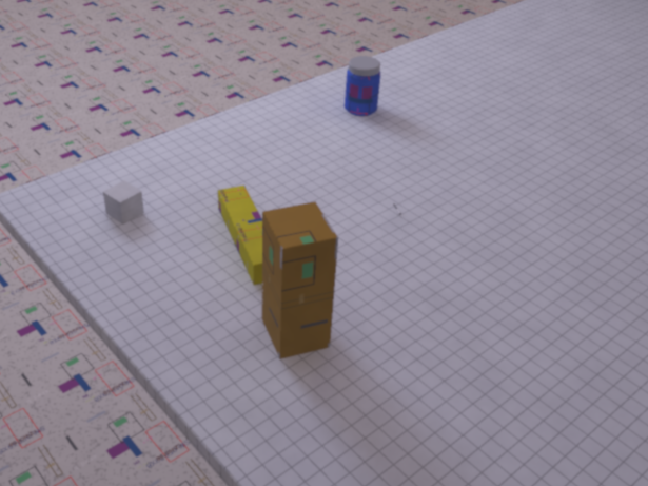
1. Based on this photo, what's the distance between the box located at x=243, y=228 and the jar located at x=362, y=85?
1.5 feet
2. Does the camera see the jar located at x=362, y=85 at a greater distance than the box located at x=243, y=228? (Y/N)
Y
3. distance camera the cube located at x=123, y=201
3.8 feet
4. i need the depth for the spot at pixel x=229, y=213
3.7 feet
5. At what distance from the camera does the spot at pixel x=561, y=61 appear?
5.5 feet
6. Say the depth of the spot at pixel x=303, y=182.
4.2 feet
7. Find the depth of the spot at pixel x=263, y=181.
4.2 feet
